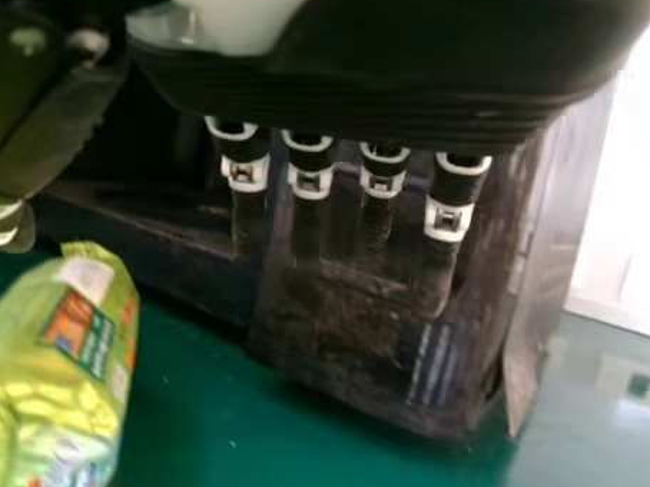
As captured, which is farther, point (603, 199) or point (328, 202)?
point (603, 199)

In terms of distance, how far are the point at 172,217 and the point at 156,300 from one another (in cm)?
6.7

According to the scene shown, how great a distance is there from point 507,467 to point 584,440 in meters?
0.07

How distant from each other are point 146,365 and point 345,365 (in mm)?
95

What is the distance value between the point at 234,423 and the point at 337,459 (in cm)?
4.4

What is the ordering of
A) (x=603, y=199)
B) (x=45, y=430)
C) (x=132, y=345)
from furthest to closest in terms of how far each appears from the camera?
(x=603, y=199) > (x=132, y=345) > (x=45, y=430)

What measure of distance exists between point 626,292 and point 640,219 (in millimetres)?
95

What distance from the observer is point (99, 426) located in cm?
11.2

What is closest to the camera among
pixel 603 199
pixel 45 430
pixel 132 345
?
pixel 45 430

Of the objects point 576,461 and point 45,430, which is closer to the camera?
point 45,430

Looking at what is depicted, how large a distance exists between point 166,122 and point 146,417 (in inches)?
16.04

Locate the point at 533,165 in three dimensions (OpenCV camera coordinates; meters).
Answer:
(0.072, -0.028, 0.177)

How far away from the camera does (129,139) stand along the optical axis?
502 millimetres

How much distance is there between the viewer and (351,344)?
0.21 m

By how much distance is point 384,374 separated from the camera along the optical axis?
0.655 feet

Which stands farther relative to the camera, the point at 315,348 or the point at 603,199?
the point at 603,199

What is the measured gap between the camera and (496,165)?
0.18 m

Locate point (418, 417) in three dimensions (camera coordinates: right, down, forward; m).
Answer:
(0.035, 0.066, 0.194)

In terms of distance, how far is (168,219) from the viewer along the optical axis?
0.36 m

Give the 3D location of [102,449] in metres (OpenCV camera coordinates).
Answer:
(-0.052, 0.047, 0.113)

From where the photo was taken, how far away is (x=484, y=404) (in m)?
0.20

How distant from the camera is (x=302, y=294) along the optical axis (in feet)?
0.72

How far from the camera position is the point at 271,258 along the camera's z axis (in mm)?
227
